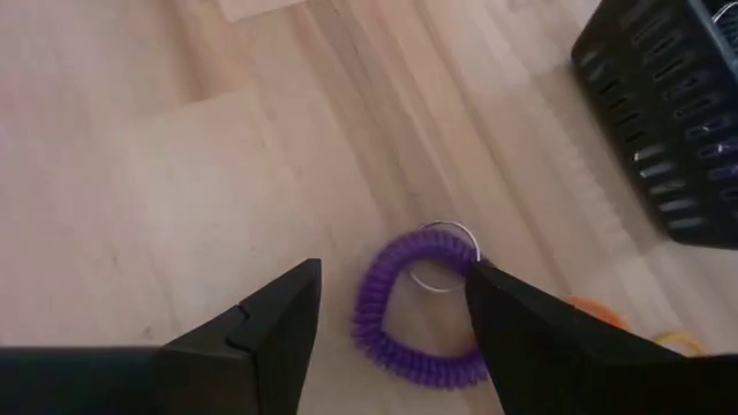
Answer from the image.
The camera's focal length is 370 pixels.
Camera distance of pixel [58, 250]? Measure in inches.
4.2 inches
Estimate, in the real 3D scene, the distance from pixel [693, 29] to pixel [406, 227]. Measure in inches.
3.7 inches
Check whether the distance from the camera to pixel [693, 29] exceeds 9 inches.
no
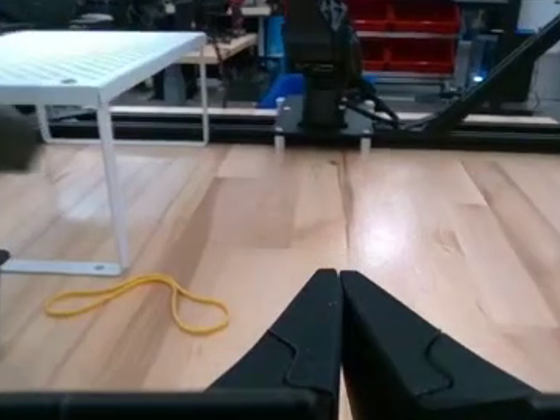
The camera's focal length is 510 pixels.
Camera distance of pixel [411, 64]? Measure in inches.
140.2 inches
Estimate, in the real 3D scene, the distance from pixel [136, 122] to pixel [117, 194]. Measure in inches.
14.0 inches
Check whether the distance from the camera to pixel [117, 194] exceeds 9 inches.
yes
